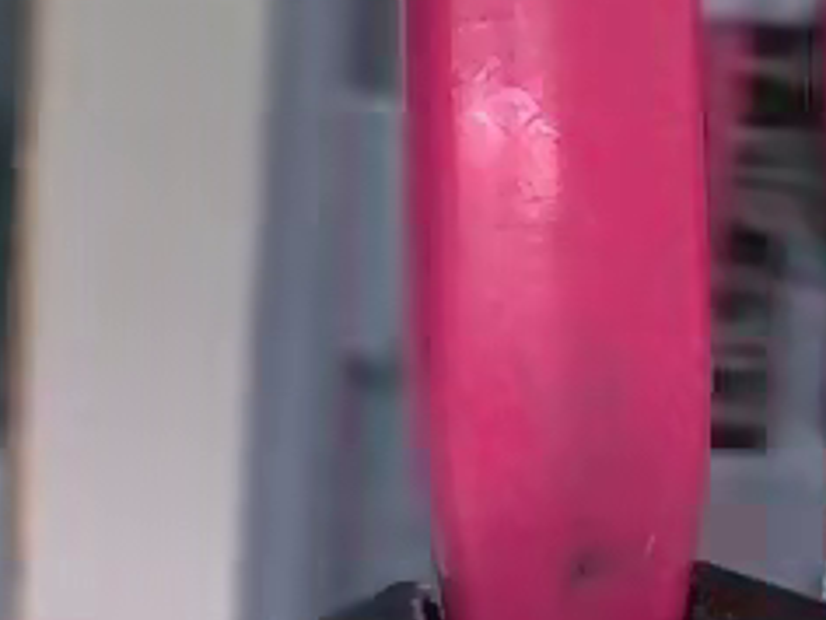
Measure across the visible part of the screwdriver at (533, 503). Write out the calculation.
Real size ~ 1.7 cm
Edges: (432, 506), (701, 499)
Size in pixels = sqrt((701 - 432)**2 + (506 - 499)**2) = 269 px
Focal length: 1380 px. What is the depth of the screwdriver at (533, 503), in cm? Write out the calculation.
Depth = focal length * real size / size in pixels = 1380 * 1.7 / 269 = 8.7 cm
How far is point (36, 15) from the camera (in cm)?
17.4
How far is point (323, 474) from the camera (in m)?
0.166
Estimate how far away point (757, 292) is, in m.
0.157
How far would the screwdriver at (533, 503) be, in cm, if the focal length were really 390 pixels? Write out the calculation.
Depth = focal length * real size / size in pixels = 390 * 1.7 / 269 = 2.5 cm
